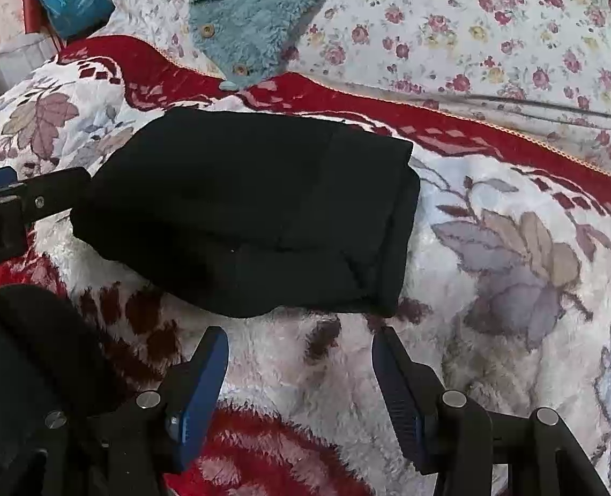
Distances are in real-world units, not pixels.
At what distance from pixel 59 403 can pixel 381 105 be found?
0.470 metres

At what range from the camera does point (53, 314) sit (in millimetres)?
171

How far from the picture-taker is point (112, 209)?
18.1 cm

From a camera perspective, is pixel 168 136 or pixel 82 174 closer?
pixel 82 174

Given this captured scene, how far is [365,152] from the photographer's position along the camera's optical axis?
0.202m

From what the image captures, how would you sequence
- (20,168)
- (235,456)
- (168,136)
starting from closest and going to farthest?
(235,456) < (168,136) < (20,168)

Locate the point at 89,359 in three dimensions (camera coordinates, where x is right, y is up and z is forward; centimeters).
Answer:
(-14.1, -7.3, 17.4)

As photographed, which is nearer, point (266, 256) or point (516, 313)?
point (266, 256)

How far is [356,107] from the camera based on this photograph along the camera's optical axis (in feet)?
1.344

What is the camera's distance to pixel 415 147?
0.328 meters

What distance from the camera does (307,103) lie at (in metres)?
0.428

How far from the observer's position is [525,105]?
0.342m

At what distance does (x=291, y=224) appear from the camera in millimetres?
170

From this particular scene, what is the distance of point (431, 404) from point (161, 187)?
7.22 inches

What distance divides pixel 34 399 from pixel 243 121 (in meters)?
0.226

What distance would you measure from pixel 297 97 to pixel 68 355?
0.423m

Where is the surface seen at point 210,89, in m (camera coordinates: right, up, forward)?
(-0.162, 0.276, 0.511)

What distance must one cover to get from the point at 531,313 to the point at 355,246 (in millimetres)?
139

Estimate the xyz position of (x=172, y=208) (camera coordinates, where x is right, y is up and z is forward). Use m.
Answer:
(-0.075, 0.023, 0.176)

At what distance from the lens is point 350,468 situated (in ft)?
0.488

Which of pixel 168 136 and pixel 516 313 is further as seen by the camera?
pixel 168 136

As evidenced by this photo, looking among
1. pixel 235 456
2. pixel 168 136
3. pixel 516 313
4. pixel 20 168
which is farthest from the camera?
pixel 20 168

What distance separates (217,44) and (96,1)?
2.225 ft
